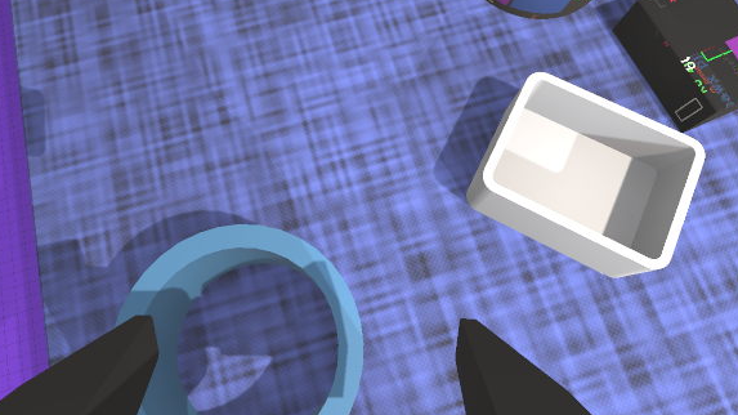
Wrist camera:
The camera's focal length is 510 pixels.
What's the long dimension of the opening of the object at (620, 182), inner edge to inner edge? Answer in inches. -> 3.0
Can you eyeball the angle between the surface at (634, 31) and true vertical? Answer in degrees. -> 0
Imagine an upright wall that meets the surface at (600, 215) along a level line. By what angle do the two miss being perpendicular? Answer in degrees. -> 0
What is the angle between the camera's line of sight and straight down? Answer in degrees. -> 14
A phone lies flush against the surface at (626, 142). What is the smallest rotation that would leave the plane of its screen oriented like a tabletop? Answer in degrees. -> 90
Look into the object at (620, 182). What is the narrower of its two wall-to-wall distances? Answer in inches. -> 2.2
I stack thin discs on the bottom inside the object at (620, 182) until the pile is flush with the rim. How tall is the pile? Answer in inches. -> 1.2
